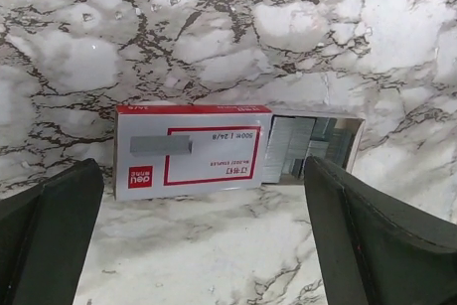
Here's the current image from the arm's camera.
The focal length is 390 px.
Width across the red-and-white printed box, please. 40 mm
Need the red-and-white printed box's length. 67 mm
